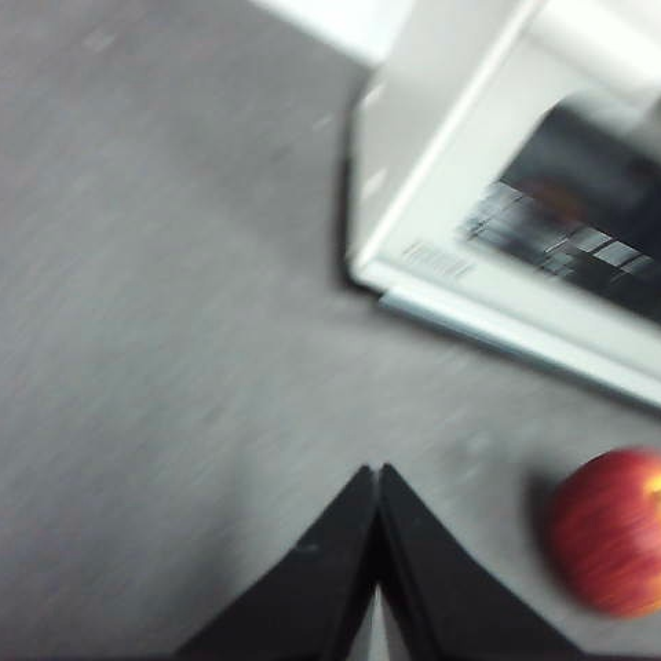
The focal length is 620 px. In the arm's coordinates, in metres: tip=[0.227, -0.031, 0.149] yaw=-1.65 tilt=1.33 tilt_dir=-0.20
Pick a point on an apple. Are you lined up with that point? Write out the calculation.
Apple: at (635, 530)
Spot straight below the gripper: below the picture
Error right in the picture ≈ 0.172 m
Error up in the picture ≈ 0.098 m
Picture right, in the arm's axes = (cos(yaw), sin(yaw)) = (cos(-1.65), sin(-1.65)) = (-0.079, -0.997)
Picture up, in the arm's axes = (-sin(yaw), cos(yaw)) = (0.997, -0.079)
Move = error right × picture right + error up × picture up = 0.172 × (-0.079, -0.997) + 0.098 × (0.997, -0.079) = (0.084, -0.179) m
Target = tip + move = (0.227, -0.031) + (0.084, -0.179) = (0.311, -0.210) m
Length of the move = √(0.084² + (-0.179)²) = 0.198 m
Lined up (within 0.02 m)? 0.198 ≥ 0.02, so no
